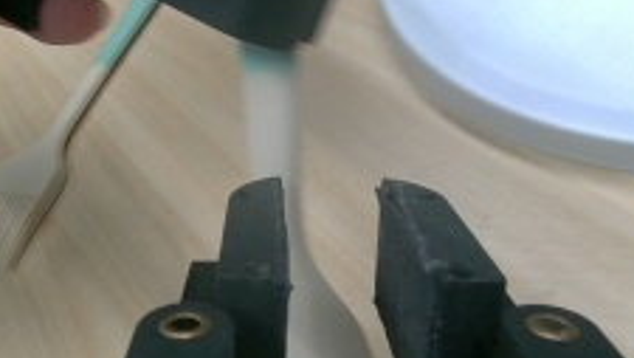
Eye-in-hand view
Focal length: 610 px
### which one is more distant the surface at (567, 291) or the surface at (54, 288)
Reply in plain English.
Of the two, the surface at (567, 291) and the surface at (54, 288), the farther is the surface at (54, 288).

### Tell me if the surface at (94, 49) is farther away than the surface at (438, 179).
yes

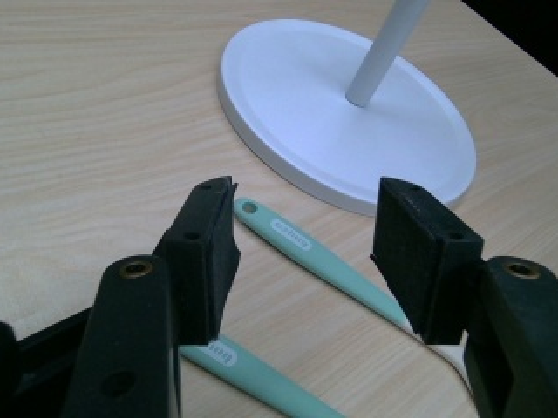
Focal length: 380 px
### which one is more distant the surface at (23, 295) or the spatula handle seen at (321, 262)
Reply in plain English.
Of the two, the surface at (23, 295) and the spatula handle seen at (321, 262), the farther is the spatula handle seen at (321, 262).

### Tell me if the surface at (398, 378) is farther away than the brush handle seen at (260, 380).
yes

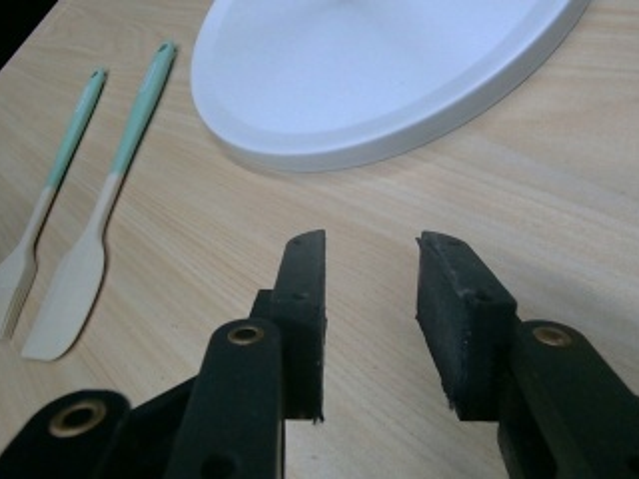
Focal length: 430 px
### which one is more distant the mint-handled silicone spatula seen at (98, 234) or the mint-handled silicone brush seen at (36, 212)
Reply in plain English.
Of the two, the mint-handled silicone spatula seen at (98, 234) and the mint-handled silicone brush seen at (36, 212), the farther is the mint-handled silicone brush.

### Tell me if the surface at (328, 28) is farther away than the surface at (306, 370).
yes

